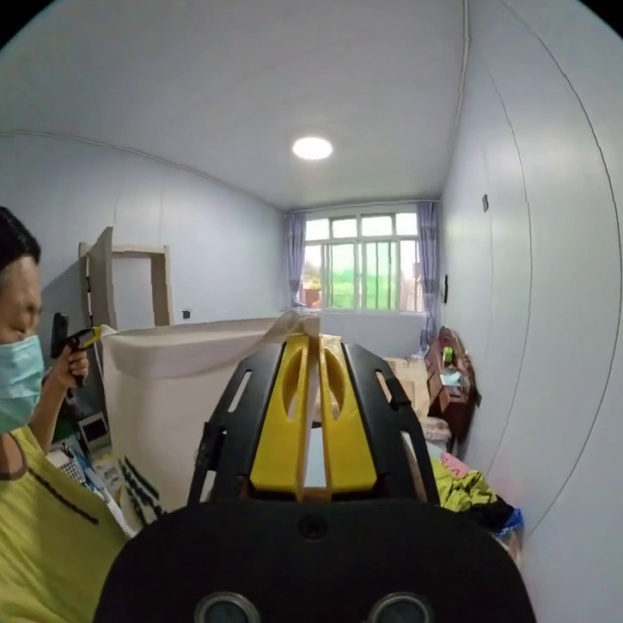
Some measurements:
Of the surface at <193, 247> and the surface at <401, 324>, the one with the larger depth is the surface at <401, 324>.
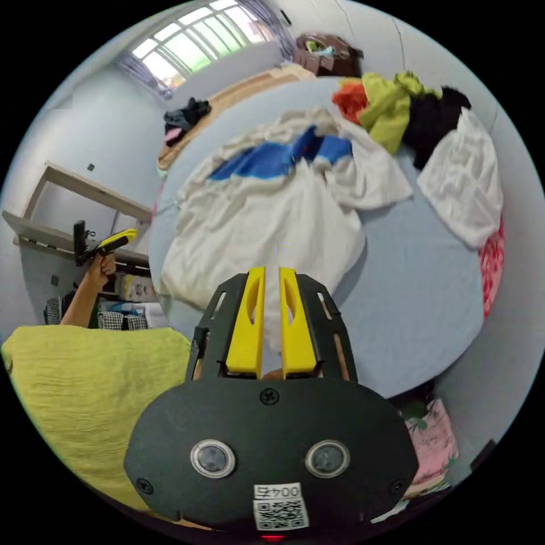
Of the surface at <221, 151> and the surface at <407, 328>, the one with the larger depth is the surface at <221, 151>.
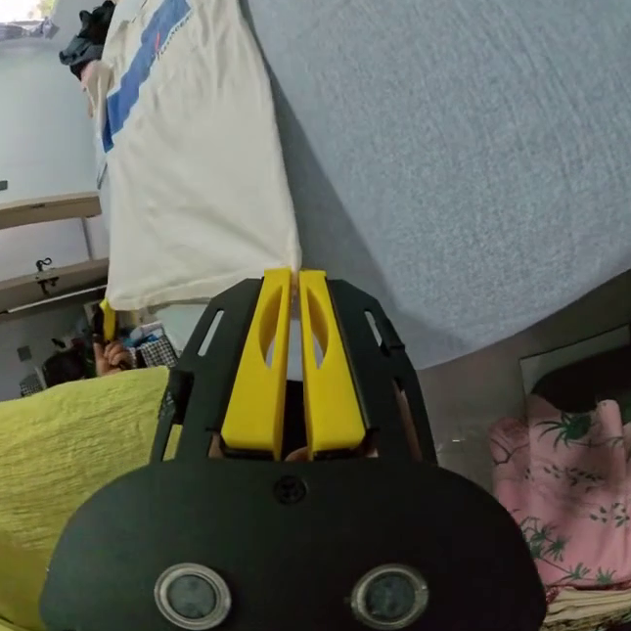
Of the surface at <385, 280> and the surface at <468, 155>, the one with the larger depth is the surface at <385, 280>.
